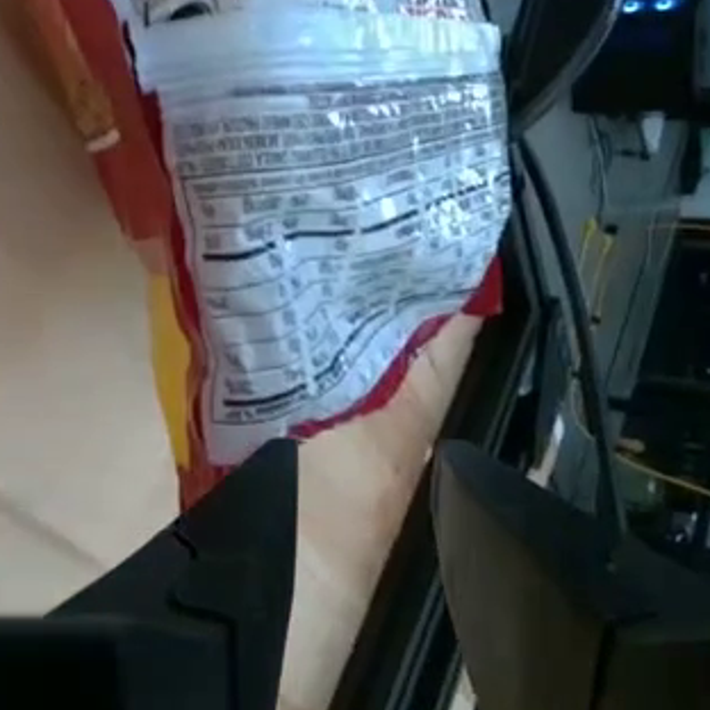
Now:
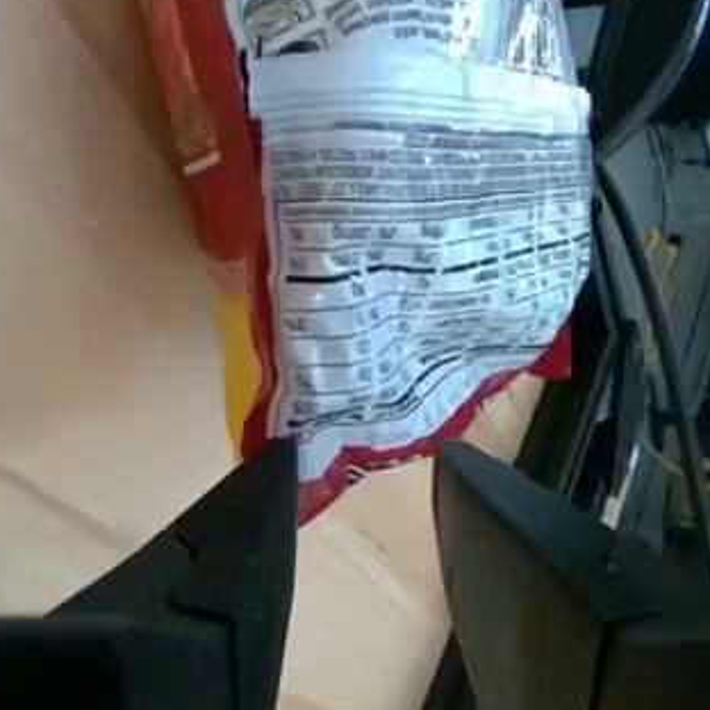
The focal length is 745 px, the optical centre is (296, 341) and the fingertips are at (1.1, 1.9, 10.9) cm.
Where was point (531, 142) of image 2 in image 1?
[440, 87]
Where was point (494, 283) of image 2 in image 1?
[417, 235]
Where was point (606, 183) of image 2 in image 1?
[528, 157]
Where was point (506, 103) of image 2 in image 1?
[411, 49]
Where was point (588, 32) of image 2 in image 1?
[511, 3]
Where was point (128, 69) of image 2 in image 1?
[6, 3]
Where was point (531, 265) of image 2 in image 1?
[452, 212]
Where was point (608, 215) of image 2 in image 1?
[530, 190]
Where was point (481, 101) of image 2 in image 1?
[384, 51]
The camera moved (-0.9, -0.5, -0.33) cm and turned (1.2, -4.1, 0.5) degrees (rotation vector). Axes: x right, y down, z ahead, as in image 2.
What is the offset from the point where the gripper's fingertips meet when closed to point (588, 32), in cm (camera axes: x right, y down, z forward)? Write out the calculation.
In image 1: (511, 3)
Lens distortion: small
Without the rotation = (511, 3) rotated by (-1.2, 4.1, -0.5) degrees = (565, 12)
Shift in x = 565 - 588 = -23 px
Pixels from centre = 565 - 296 = 269 px
Depth = (focal length × move right - pixels from centre × move ahead) / shift = (745 × (-0.9) - 269 × (-0.33)) / (-23) = (-670.5 - (-88.77)) / (-23) = -581.73 / (-23) = 25.3 cm
Right of the camera = (x - centre x) × depth / focal length = (588 - 296) × 25.3 / 745 = 9.9 cm
Down from the camera = (y - centre y) × depth / focal length = (32 - 341) × 25.3 / 745 = -10.5 cm
From the fingertips = (right, down, depth) - fingertips = (9.9, -10.5, 25.3) - (1.1, 1.9, 10.9) = (8.8, -12.4, 14.4) cm
Is that point where the fingertips would close? no
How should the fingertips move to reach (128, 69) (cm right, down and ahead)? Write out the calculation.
In image 1: (6, 3)
Lens distortion: small
Without the rotation = (6, 3) rotated by (-1.2, 4.1, -0.5) degrees = (65, 32)
Shift in x = 65 - 128 = -63 px
Pixels from centre = 65 - 296 = -231 px
Depth = (focal length × move right - pixels from centre × move ahead) / shift = (745 × (-0.9) - (-231) × (-0.33)) / (-63) = (-670.5 - 76.23) / (-63) = -746.73 / (-63) = 11.9 cm
Right of the camera = (x - centre x) × depth / focal length = (128 - 296) × 11.9 / 745 = -2.7 cm
Down from the camera = (y - centre y) × depth / focal length = (69 - 341) × 11.9 / 745 = -4.3 cm
From the fingertips = (right, down, depth) - fingertips = (-2.7, -4.3, 11.9) - (1.1, 1.9, 10.9) = (-3.8, -6.2, 1.0) cm
Is that point where the fingertips would close? no
